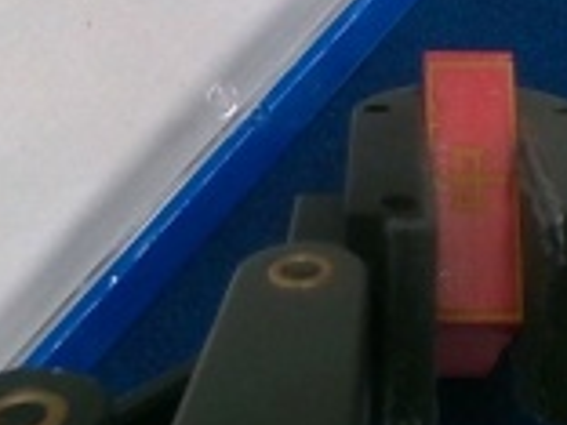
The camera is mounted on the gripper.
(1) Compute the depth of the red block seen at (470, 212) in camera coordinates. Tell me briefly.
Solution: It's about 0.098 m away.
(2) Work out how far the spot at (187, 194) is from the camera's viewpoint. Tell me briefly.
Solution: I'd say 0.131 m.
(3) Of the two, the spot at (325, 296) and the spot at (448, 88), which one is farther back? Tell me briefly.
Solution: The farther one is the spot at (448, 88).
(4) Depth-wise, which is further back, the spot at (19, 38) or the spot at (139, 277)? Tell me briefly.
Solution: The spot at (19, 38), by depth.
